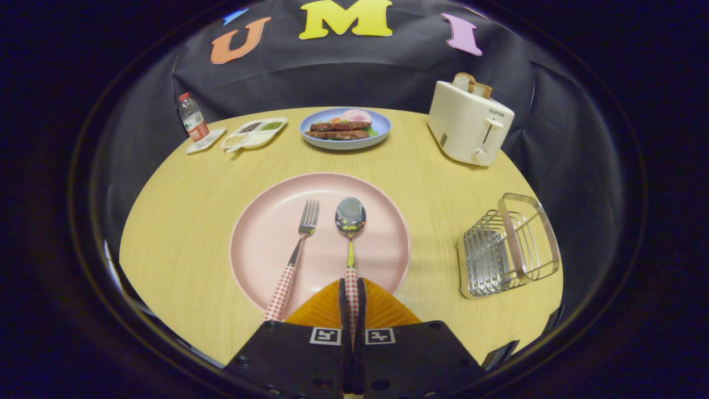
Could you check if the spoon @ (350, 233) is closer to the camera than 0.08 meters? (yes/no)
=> no
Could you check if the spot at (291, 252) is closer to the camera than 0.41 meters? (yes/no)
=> yes
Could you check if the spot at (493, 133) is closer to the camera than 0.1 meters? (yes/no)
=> no
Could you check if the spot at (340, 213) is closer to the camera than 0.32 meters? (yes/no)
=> yes
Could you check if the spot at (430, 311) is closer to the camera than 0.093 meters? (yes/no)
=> no
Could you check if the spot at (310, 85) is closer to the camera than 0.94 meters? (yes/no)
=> yes
